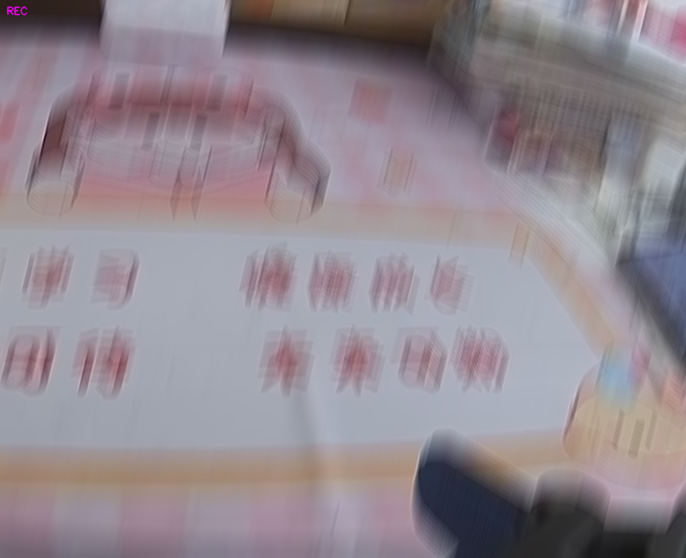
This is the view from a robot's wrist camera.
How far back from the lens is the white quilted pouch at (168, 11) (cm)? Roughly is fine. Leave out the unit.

59

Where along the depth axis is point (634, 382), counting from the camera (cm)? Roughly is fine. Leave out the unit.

37

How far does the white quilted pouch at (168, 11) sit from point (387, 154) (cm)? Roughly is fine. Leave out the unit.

26

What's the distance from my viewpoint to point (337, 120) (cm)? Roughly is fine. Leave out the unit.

57

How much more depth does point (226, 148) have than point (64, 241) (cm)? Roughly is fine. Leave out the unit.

13

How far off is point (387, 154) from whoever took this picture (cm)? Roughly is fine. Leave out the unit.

53

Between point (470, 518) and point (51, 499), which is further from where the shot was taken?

point (51, 499)

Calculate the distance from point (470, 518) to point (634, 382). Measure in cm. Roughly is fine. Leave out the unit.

30

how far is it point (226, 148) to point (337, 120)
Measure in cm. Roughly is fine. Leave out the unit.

12

